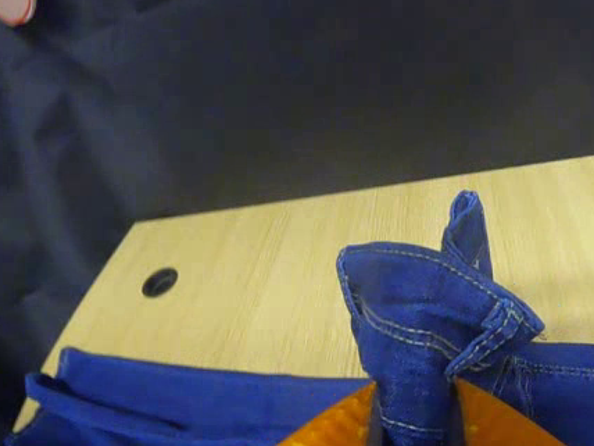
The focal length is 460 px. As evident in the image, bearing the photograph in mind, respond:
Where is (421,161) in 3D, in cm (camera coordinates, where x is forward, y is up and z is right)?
(45.1, 7.3, 13.0)

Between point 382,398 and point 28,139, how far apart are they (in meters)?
0.56

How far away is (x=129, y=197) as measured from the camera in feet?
1.89

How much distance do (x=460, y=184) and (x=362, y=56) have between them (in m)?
0.19

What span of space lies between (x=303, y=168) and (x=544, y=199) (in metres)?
0.26

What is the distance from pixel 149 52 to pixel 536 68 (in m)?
0.37

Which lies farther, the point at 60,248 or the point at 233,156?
the point at 60,248

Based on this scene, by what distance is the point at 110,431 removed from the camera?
31.7 centimetres

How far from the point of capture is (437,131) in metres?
0.41

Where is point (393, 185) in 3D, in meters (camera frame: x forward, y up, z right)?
(0.493, 0.048, 0.108)

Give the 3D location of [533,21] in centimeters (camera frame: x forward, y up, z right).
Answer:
(29.5, 19.1, 18.7)

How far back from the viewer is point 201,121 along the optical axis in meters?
0.46

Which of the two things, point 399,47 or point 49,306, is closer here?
point 399,47

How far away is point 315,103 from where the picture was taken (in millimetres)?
415

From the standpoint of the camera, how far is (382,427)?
112mm

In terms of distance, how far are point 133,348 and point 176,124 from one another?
271 millimetres

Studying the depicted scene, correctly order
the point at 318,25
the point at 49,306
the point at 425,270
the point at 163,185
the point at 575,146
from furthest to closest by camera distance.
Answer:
the point at 49,306, the point at 163,185, the point at 575,146, the point at 318,25, the point at 425,270

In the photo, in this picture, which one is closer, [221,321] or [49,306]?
[221,321]

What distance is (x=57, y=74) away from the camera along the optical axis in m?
0.44

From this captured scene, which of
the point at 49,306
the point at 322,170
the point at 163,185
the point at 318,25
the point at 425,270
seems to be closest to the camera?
the point at 425,270

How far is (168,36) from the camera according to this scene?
1.258 feet

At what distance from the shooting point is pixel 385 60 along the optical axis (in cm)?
36.1

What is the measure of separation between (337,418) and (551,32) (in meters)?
0.36
